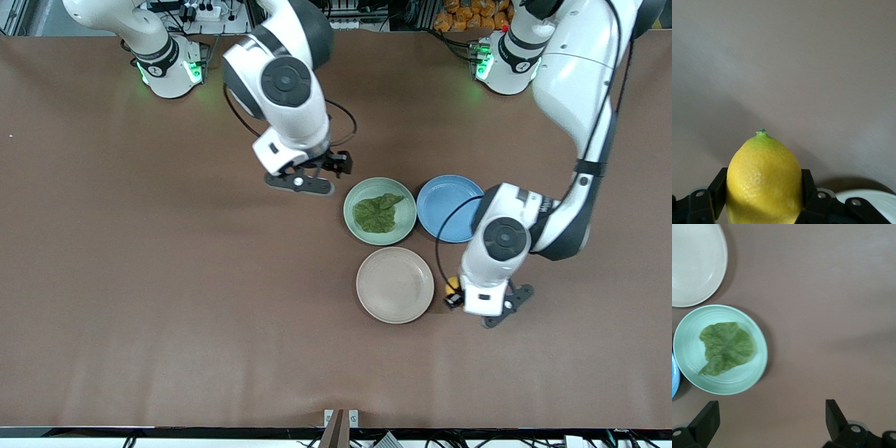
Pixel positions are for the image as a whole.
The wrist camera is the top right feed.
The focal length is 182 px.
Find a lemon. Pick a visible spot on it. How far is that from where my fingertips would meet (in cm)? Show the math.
Where the fingertips would meet: pixel (765, 182), depth ≈ 16.4 cm
Lemon: pixel (764, 179), depth ≈ 12.7 cm
Ahead = object depth - fingertip depth = 12.7 - 16.4 = -3.7 cm
Right of the fingertips ≈ 0.2 cm
Down from the fingertips ≈ -1.6 cm
Total distance = sqrt(ahead^2 + right^2 + down^2) = sqrt((-3.7)^2 + 0.2^2 + (-1.6)^2) = 4.0 cm
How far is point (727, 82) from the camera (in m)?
0.244
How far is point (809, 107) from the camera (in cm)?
24.1
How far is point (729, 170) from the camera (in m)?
0.140
